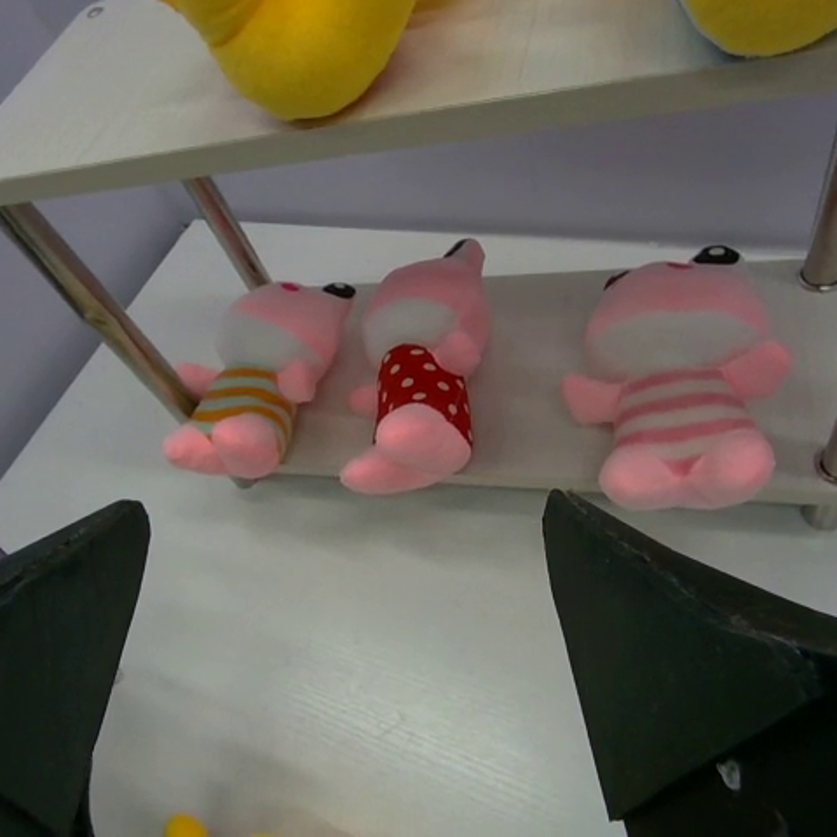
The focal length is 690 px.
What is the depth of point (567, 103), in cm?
24.6
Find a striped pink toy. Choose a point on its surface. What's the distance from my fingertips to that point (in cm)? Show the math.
Where the fingertips would meet: pixel (343, 513), depth ≈ 14.9 cm
Striped pink toy: pixel (680, 347), depth ≈ 41.3 cm
Ahead = object depth - fingertip depth = 41.3 - 14.9 = 26.4 cm
Right of the fingertips ≈ 19.4 cm
Down from the fingertips ≈ -6.5 cm
Straight-line distance = √(ahead² + right² + down²) = √(26.4² + 19.4² + (-6.5)²) = 33.4 cm
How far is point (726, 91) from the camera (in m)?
0.230
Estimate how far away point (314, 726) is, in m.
0.492
